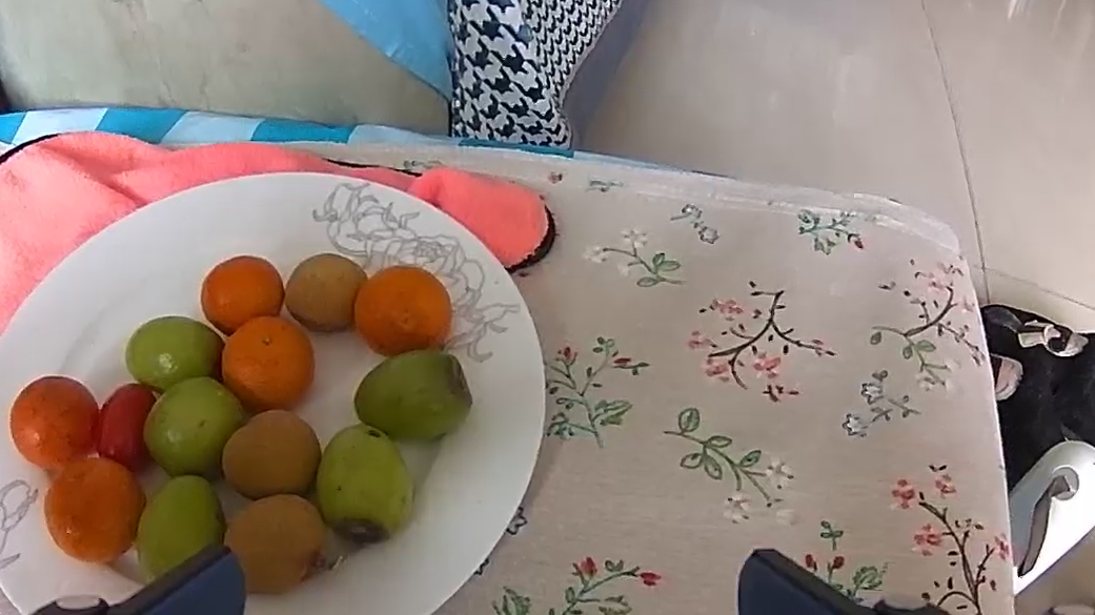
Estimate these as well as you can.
(1) Looking at this photo directly, which side of the picture is the matte tan round fruit @ (269, 454) on, right or left?
Solution: left
(2) Suppose the image is mirrored so that its left and right trade places. Is the pink towel @ (24, 212) then on the right or left side?
Solution: right
